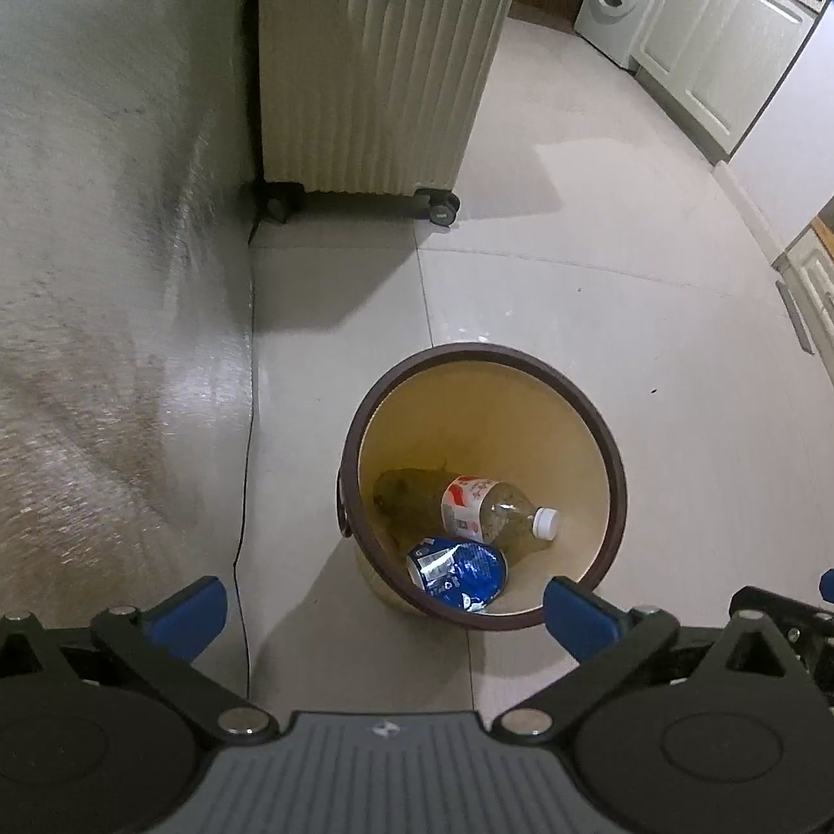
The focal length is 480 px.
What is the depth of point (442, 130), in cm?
62.1
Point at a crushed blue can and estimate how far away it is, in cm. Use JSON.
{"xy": [460, 570], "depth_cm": 49.0}
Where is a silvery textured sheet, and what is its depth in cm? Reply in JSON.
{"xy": [33, 322], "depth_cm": 12.7}
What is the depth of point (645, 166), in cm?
105.8
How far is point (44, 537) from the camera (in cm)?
14.0
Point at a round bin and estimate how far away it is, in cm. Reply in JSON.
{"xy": [611, 451], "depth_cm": 39.6}
